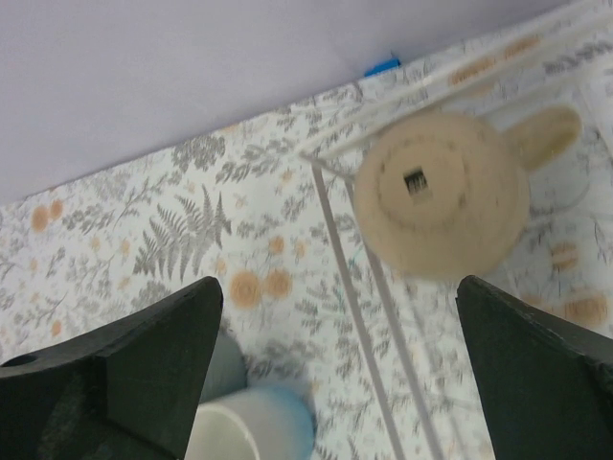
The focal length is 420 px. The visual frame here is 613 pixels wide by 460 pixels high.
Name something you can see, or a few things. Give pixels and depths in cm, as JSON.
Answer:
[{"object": "tan cup", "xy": [439, 196], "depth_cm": 20.6}]

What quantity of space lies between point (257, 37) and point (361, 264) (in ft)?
0.675

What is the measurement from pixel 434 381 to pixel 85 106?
0.406 m

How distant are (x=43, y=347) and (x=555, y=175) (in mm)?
651

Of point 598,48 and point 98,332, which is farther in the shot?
point 598,48

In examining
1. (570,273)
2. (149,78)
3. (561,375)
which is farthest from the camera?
(149,78)

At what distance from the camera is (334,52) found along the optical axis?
359 millimetres

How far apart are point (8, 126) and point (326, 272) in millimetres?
355

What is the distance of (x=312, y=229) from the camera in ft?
1.300

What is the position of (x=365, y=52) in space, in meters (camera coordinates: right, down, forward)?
(0.052, -0.156, 0.362)

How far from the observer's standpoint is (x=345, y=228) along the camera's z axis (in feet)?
1.243

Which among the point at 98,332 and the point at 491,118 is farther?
the point at 491,118

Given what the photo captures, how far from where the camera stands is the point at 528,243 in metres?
0.299

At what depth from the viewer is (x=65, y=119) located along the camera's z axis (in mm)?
437

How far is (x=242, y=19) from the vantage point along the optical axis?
1.022ft

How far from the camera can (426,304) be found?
13.14 inches

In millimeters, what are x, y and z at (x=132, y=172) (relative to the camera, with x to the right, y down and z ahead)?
(-216, -71, 536)

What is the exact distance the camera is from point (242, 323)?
426 mm
